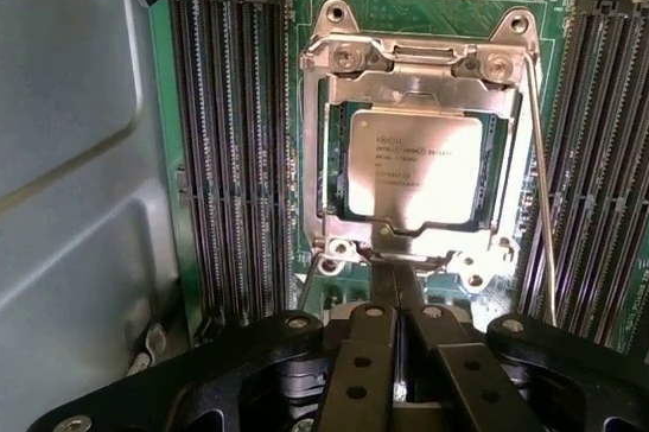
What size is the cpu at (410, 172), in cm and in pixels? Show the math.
Actual size ≈ 4.2 cm
Endpoints: (348, 168), (475, 178)
Size in the image = √((475 - 348)² + (178 - 168)²) = 127 px
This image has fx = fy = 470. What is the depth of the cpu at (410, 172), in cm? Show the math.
Distance from the camera = focal length · actual size / size in the image = 470 · 4.2 / 127 = 15.5 cm
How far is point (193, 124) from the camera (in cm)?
16.4
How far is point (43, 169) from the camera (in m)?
0.118
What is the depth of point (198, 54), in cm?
15.4
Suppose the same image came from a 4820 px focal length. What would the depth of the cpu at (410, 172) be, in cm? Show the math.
Distance from the camera = focal length · actual size / size in the image = 4820 · 4.2 / 127 = 159.4 cm
